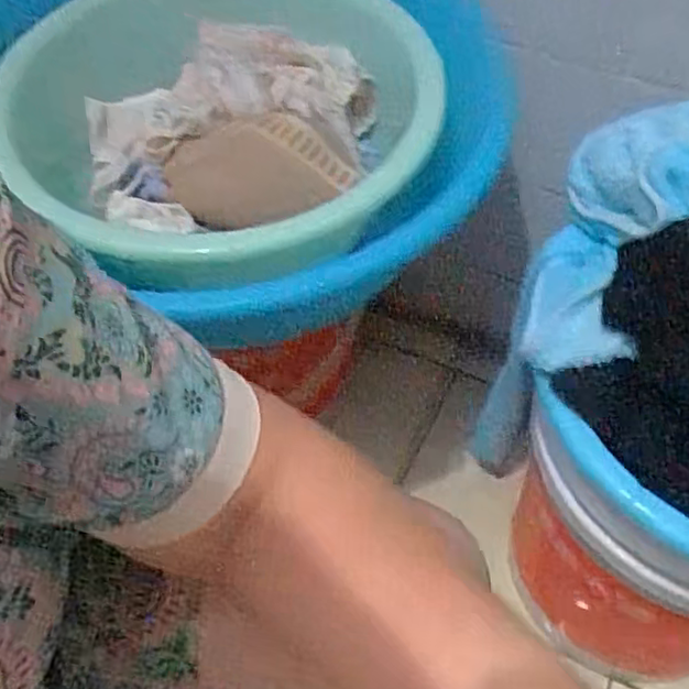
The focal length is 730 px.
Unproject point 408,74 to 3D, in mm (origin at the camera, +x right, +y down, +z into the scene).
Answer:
(61, -255, 684)

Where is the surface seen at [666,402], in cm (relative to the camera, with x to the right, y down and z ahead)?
(21.8, 3.9, 49.2)

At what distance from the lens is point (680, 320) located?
45.8 centimetres

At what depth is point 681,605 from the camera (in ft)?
1.796

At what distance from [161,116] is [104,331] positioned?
393mm

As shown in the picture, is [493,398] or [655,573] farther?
[493,398]

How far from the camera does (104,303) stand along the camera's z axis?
0.270m

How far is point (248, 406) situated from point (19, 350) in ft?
0.352

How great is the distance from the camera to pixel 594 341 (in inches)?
18.72

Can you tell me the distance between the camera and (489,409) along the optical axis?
83.0cm

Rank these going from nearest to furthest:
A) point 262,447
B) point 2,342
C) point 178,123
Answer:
point 2,342 → point 262,447 → point 178,123

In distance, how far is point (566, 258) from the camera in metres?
0.565

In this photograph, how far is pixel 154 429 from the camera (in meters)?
0.276

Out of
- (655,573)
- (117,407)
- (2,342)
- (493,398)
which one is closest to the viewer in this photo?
(2,342)

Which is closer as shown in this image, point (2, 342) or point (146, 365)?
point (2, 342)

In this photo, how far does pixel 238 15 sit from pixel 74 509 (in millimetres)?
597

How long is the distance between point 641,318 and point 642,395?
0.060 meters

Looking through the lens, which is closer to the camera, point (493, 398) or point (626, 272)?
point (626, 272)

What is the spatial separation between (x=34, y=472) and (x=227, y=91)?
48.5 centimetres

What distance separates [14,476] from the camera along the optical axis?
25.5 cm

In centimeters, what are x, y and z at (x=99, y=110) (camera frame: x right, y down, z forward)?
(-22.3, -21.3, 66.0)

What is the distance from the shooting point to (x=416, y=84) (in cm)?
69.2

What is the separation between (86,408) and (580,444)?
35.1cm
